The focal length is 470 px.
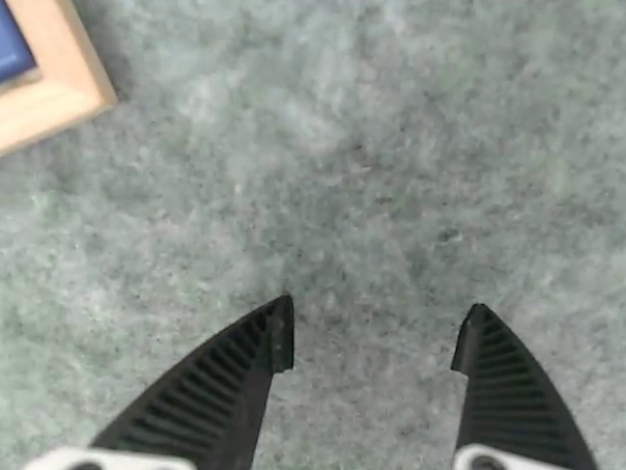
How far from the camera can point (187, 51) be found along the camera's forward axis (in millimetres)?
110

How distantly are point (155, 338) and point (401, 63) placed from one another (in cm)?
9.4

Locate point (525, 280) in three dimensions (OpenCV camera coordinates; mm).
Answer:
(57, 12, 124)

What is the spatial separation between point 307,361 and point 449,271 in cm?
4.5

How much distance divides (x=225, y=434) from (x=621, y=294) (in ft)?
0.360

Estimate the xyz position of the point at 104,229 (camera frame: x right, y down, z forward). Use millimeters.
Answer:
(-52, -1, 119)

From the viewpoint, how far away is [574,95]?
4.49 inches

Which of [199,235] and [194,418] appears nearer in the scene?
[194,418]

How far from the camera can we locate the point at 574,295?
12.5 centimetres

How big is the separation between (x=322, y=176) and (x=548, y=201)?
5.9 cm

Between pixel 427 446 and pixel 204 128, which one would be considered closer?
pixel 204 128

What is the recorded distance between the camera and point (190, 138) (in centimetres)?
11.4

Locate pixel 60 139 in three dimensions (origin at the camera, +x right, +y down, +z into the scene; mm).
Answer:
(-60, -23, 114)

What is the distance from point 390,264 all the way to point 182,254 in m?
0.054

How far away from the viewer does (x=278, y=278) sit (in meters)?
0.122

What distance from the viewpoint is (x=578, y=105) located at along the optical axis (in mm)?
115

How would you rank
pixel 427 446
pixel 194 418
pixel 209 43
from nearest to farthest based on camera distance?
pixel 194 418 → pixel 209 43 → pixel 427 446

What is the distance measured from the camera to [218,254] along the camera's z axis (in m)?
0.120

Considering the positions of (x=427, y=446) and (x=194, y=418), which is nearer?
(x=194, y=418)

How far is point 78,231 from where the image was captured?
0.389 feet

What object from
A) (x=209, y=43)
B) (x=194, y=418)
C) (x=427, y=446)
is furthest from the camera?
(x=427, y=446)

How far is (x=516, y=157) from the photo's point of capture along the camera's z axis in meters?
0.117

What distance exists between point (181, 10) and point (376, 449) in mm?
125
